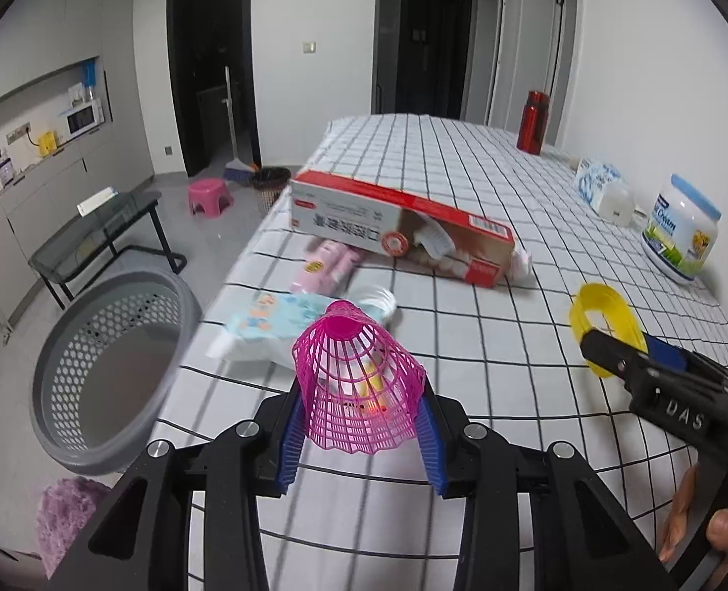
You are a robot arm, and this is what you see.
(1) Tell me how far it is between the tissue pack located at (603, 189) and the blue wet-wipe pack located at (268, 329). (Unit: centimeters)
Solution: 58.9cm.
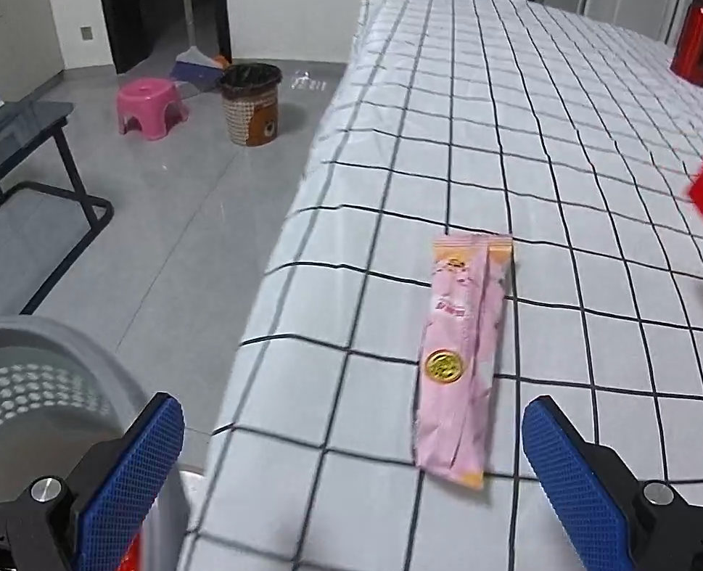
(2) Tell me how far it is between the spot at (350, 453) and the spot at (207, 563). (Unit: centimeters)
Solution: 7.1cm.
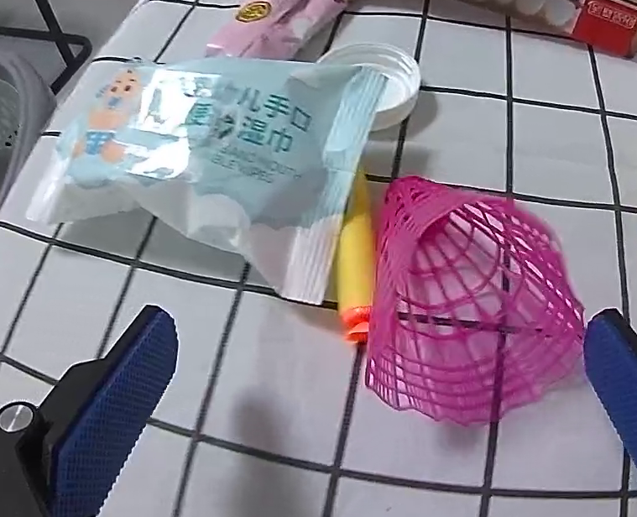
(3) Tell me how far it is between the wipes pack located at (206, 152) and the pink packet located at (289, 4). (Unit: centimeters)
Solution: 9.9cm.
